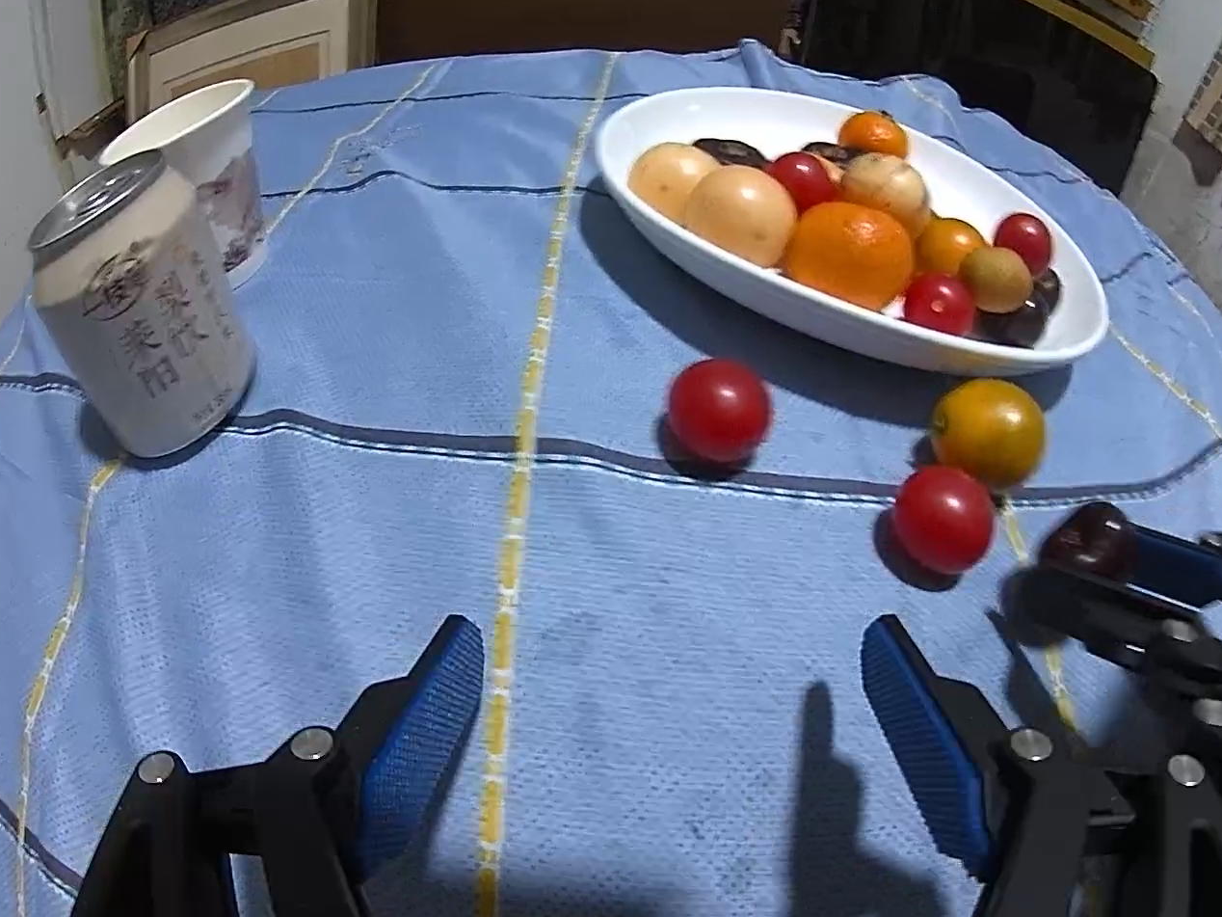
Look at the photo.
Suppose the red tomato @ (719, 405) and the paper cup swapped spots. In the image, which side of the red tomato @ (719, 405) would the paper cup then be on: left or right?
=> Right.
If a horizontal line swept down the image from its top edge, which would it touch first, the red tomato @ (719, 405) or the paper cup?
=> The paper cup.
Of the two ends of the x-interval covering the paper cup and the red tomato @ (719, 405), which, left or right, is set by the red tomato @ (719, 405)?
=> Right.
